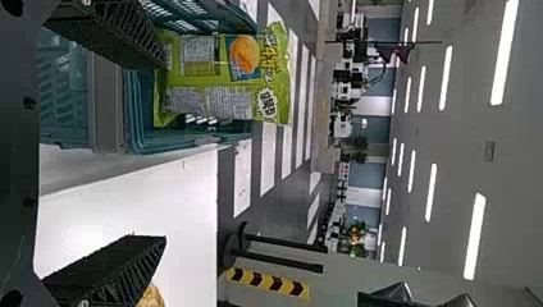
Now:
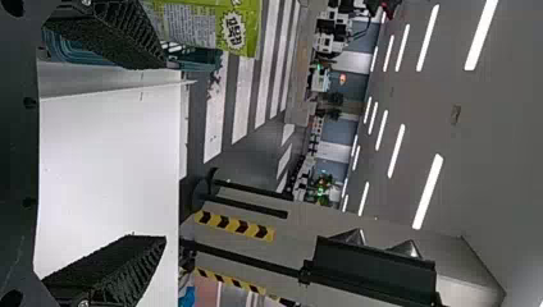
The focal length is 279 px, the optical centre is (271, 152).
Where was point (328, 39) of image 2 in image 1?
[346, 87]
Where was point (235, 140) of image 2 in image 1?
[263, 192]
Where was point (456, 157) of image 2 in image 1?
[499, 196]
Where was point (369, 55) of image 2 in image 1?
[388, 98]
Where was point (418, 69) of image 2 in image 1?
[440, 108]
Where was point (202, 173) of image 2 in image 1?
[233, 228]
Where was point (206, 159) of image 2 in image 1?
[236, 213]
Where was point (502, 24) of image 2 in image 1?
[522, 58]
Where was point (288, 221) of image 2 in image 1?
[325, 276]
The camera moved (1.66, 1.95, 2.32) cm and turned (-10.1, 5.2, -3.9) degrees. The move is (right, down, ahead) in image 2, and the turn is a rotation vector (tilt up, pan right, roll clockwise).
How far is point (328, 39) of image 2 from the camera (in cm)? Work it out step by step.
Same point in image 1: (346, 87)
Lens distortion: small
Without the rotation = (346, 87) rotated by (10.1, -5.2, 3.9) degrees = (329, 39)
Disparity in x = 329 - 328 = 1 px, too small to triangulate
Depth ~ 859.9 cm
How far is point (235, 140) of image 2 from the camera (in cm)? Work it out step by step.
Same point in image 1: (263, 192)
Lens distortion: small
Without the rotation = (263, 192) rotated by (10.1, -5.2, 3.9) degrees = (237, 141)
Disparity in x = 237 - 235 = 2 px, too small to triangulate
Depth ~ 347.6 cm
